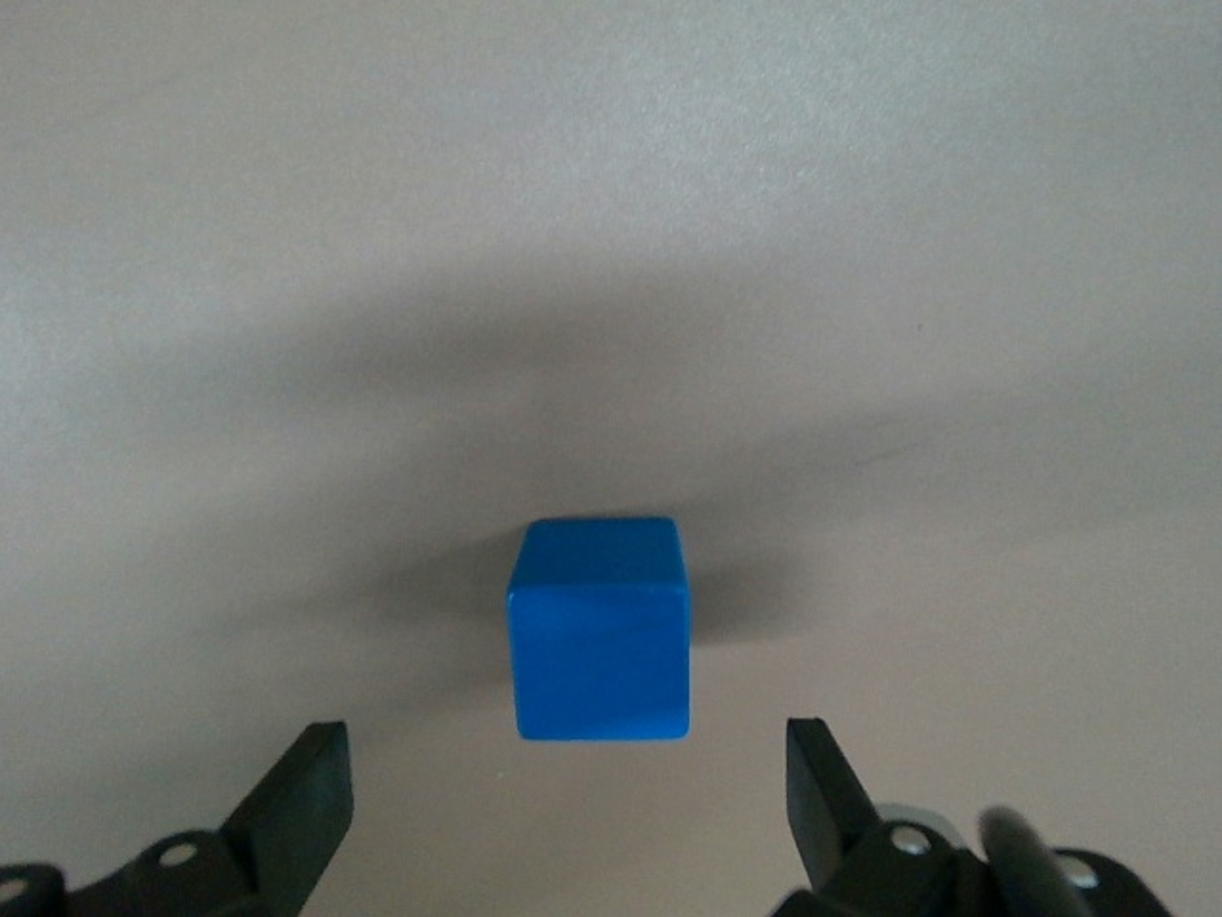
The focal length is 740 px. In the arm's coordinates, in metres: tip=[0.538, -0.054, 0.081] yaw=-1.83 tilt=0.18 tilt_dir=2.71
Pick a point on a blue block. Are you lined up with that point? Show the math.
Blue block: at (600, 629)
Where the gripper would land: (578, 642)
Error right in the image ≈ 0.005 m
Error up in the image ≈ 0.004 m
Image right, in the arm's axes = (cos(yaw), sin(yaw)) = (cos(-1.83), sin(-1.83)) = (-0.256, -0.967)
Image up, in the arm's axes = (-sin(yaw), cos(yaw)) = (0.967, -0.256)
Move = error right * image right + error up * image up = 0.005 * (-0.256, -0.967) + 0.004 * (0.967, -0.256) = (0.003, -0.006) m
Goal = tip + move = (0.538, -0.054) + (0.003, -0.006) = (0.541, -0.060) m
Distance to move = sqrt(0.003^2 + (-0.006)^2) = 0.007 m
Lined up (within 0.02 m)? 0.007 < 0.02, so yes
